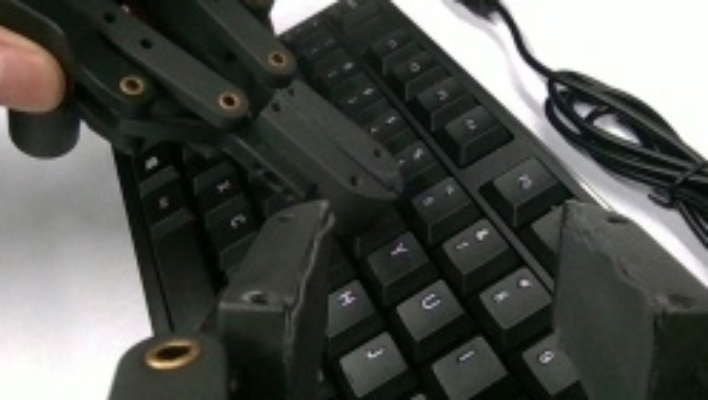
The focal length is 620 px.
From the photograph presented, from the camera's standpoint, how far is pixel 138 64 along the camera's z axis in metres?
0.152

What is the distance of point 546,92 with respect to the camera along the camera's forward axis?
221 millimetres

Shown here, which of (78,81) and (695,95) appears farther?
(695,95)

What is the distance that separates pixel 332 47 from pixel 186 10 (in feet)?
0.268

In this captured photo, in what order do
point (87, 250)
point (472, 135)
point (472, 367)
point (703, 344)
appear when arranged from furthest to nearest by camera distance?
point (87, 250)
point (472, 135)
point (472, 367)
point (703, 344)

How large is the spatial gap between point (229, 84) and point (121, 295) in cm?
10.2

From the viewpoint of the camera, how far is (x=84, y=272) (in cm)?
23.5

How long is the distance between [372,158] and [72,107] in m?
0.077

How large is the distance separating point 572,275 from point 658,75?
149 millimetres

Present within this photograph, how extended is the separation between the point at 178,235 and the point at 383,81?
89 mm

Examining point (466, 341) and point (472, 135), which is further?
point (472, 135)

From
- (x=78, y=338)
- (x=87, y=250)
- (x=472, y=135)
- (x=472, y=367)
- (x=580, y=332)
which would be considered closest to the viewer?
(x=580, y=332)

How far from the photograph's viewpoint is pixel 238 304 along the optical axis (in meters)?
0.069

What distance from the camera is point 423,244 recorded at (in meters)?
0.175

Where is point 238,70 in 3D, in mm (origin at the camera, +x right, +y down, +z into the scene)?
(-31, -35, 171)

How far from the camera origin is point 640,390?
0.231 ft

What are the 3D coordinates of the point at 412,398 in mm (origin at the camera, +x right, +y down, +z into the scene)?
(14, 46, 144)

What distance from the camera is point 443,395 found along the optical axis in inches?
5.62

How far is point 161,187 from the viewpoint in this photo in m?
0.225

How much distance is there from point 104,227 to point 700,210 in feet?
0.688

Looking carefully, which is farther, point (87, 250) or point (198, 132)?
point (87, 250)

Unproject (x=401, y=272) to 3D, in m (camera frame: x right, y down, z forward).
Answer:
(0.013, 0.020, 0.166)

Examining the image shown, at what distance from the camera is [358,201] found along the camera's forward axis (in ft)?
0.526
